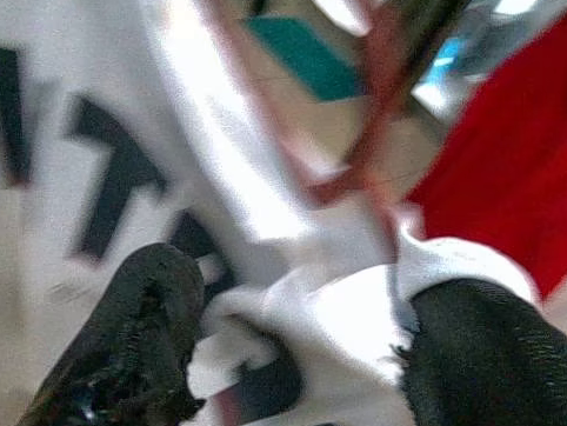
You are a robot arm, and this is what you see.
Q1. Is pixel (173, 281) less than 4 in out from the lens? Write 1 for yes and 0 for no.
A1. 1

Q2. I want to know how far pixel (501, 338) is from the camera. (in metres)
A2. 0.069 m

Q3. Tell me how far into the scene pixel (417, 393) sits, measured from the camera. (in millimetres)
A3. 81 mm

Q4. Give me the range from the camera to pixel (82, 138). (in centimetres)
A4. 24.5 cm

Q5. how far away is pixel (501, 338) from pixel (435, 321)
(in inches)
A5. 0.5 in

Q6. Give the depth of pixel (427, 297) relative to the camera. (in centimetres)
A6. 8.3 cm

